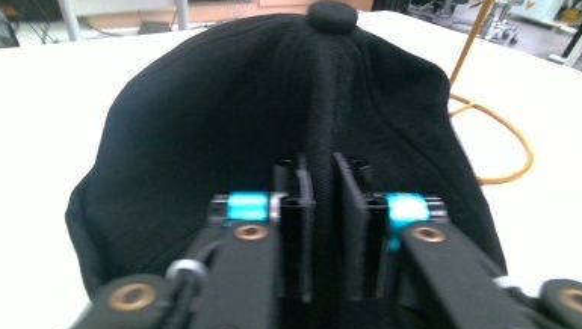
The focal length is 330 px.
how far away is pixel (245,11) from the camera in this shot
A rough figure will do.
107 in

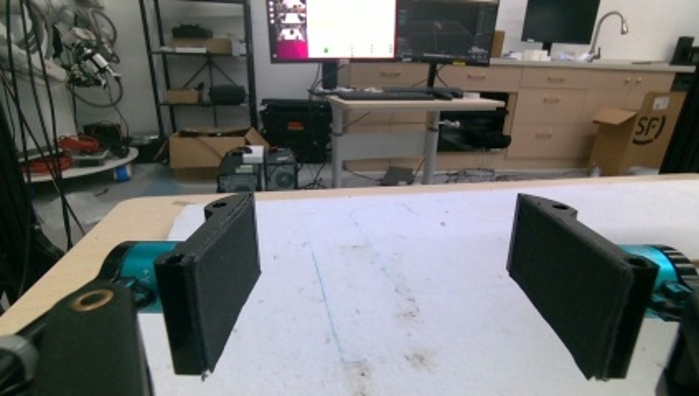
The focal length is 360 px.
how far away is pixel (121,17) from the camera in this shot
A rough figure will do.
105 in

